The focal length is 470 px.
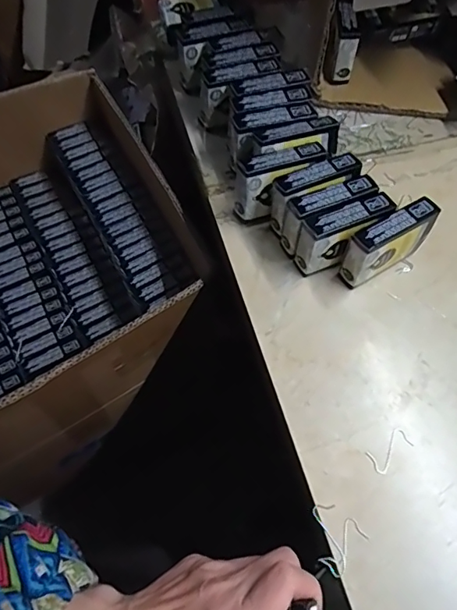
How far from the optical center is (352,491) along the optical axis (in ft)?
1.056

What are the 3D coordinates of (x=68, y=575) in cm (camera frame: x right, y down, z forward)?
(-9.6, 16.2, 28.4)

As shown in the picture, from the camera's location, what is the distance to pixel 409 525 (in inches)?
12.32

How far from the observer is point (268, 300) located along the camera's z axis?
0.390 m

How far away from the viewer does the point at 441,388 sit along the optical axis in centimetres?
35.7

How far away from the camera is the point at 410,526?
1.026 feet

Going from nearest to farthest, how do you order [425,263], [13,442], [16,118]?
[425,263], [13,442], [16,118]

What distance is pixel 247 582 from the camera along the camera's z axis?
10.73 inches

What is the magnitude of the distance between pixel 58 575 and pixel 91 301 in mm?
339

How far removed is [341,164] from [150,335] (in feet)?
0.754

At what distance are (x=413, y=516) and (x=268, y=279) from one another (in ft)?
0.668

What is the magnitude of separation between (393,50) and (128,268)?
0.370m

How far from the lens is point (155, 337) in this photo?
1.526 ft

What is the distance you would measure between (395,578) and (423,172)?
35.0 centimetres

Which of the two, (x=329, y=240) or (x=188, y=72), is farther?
(x=188, y=72)

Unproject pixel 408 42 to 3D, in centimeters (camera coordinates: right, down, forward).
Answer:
(19.1, -27.9, 50.5)

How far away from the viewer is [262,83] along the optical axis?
0.427 m

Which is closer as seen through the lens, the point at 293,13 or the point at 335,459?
the point at 335,459

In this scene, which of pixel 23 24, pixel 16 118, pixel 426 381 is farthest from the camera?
pixel 23 24

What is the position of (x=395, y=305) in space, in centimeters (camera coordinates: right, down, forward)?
(13.6, 0.0, 38.8)

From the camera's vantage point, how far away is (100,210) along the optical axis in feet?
1.848

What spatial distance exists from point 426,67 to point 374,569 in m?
0.493

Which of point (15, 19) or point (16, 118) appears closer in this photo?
point (16, 118)
